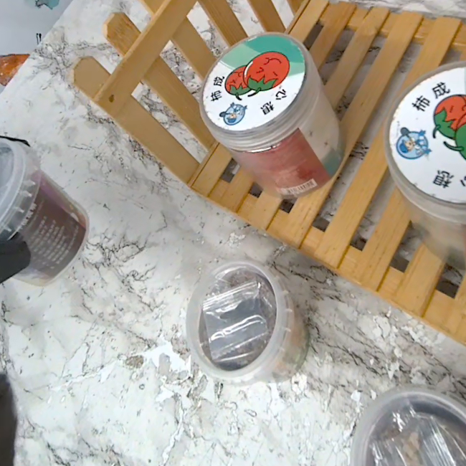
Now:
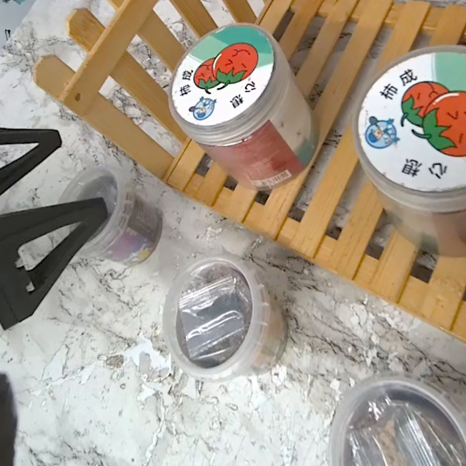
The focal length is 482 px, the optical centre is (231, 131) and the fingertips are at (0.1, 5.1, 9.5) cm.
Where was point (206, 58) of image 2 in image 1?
[238, 65]
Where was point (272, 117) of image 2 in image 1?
[301, 126]
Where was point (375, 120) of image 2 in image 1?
[406, 131]
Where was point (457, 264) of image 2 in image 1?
out of view
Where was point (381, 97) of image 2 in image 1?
[413, 109]
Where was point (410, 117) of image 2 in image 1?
[442, 129]
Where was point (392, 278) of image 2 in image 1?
[417, 292]
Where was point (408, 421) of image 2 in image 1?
[432, 434]
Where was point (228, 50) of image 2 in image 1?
[260, 58]
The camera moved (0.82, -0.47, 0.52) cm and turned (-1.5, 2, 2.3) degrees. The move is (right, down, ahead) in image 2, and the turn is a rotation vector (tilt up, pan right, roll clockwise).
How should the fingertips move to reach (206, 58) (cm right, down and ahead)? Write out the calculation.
Match in image 1: (238, 65)
Lens distortion: small
Corrected for the turn = (238, 65) rotated by (1.5, -2, -2.3) degrees = (218, 52)
Disparity in x = 218 - 206 = 12 px
Pixels from centre = 218 - 231 = -13 px
Depth = (focal length * move right - pixels from centre * move ahead) / disparity = (482 * 0.82 - (-13) * 0.52) / 12 = (395.24 - (-6.76)) / 12 = 402 / 12 = 33.5 cm
Right of the camera ~ -1.7 cm
Down from the camera ~ -4.7 cm
From the fingertips = (right, down, depth) - fingertips = (-1.7, -4.7, 33.5) - (0.1, 5.1, 9.5) = (-1.8, -9.8, 24.0) cm
Between the fingers? no
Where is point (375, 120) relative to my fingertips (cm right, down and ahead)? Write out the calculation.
Match in image 1: (406, 131)
Lens distortion: small
Corrected for the turn = (406, 131) rotated by (1.5, -2, -2.3) degrees = (387, 112)
Disparity in x = 387 - 375 = 12 px
Pixels from centre = 387 - 231 = 156 px
Depth = (focal length * move right - pixels from centre * move ahead) / disparity = (482 * 0.82 - 156 * 0.52) / 12 = (395.24 - 81.12) / 12 = 314.12 / 12 = 26.2 cm
Right of the camera = (x - centre x) * depth / focal length = (375 - 231) * 26.2 / 482 = 7.8 cm
Down from the camera = (y - centre y) * depth / focal length = (120 - 131) * 26.2 / 482 = -0.6 cm
From the fingertips = (right, down, depth) - fingertips = (7.8, -0.6, 26.2) - (0.1, 5.1, 9.5) = (7.7, -5.7, 16.7) cm
Between the fingers? no
